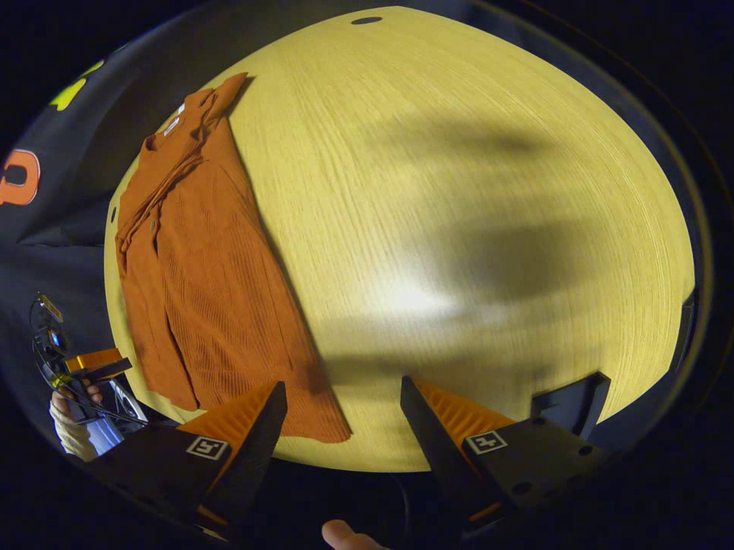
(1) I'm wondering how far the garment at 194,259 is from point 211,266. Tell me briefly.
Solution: Looks like 3.7 centimetres.
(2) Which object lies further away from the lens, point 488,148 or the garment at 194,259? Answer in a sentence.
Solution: The garment at 194,259 is further.
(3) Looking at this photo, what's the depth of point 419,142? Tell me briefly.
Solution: 14.9 centimetres or so.
